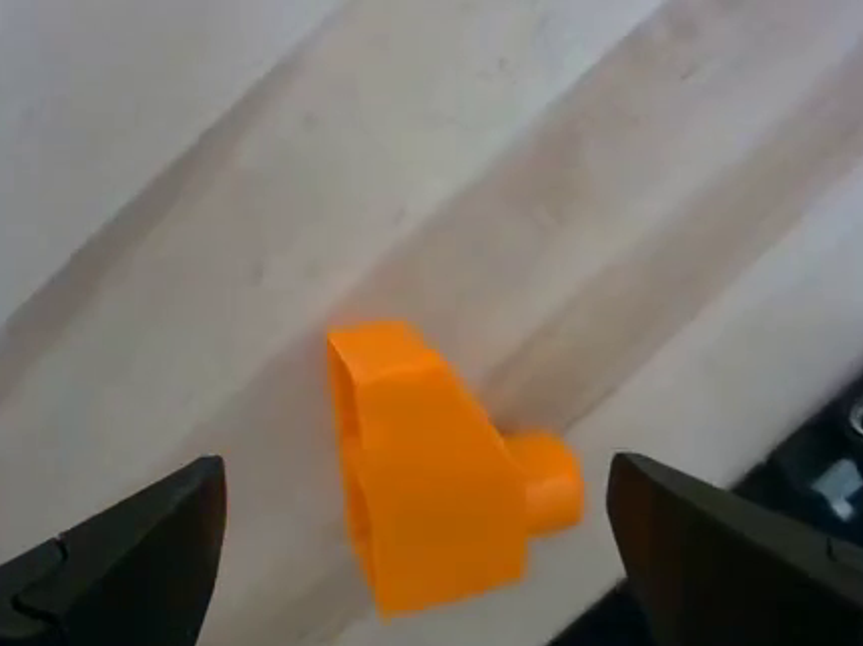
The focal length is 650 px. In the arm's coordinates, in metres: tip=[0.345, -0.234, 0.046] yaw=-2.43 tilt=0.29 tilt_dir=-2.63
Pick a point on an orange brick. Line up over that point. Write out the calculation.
Orange brick: pixel (430, 492)
Spot straight below the gripper: (379, 414)
Offset right in the image ≈ 0.011 m
Offset up in the image ≈ -0.020 m
Image right, in the arm's axes = (cos(yaw), sin(yaw)) = (cos(-2.43), sin(-2.43)) = (-0.757, -0.653)
Image up, in the arm's axes = (-sin(yaw), cos(yaw)) = (0.653, -0.757)
Move = offset right × image right + offset up × image up = 0.011 × (-0.757, -0.653) + (-0.020) × (0.653, -0.757) = (-0.021, 0.008) m
New position = tip + move = (0.345, -0.234) + (-0.021, 0.008) = (0.324, -0.226) m
Length of the move = √((-0.021)² + 0.008²) = 0.022 m
Lined up to begin with (within 0.02 m)? 0.022 ≥ 0.02, so no
